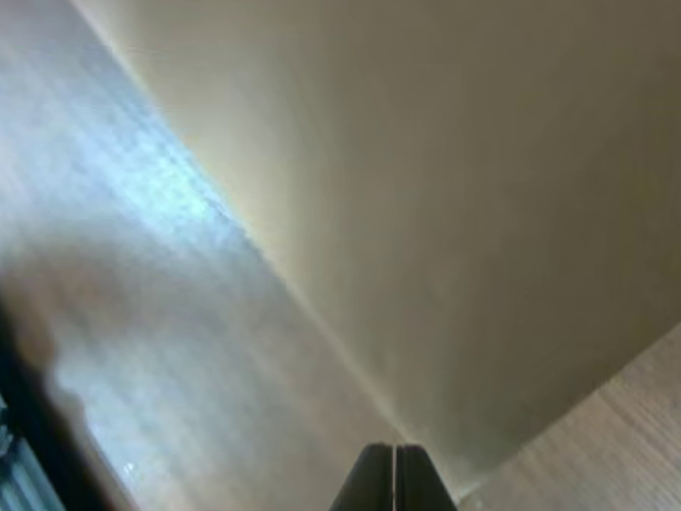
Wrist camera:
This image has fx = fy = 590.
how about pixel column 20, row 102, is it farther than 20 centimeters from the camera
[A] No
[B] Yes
B

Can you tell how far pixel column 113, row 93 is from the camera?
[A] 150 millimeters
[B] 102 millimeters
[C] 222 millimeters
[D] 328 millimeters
D

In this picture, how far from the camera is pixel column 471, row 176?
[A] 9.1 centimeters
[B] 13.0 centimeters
B

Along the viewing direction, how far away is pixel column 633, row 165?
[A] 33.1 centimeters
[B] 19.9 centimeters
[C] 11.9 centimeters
C

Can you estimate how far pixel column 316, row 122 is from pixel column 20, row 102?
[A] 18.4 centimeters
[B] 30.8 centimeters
B

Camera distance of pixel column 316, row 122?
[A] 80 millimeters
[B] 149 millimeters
B

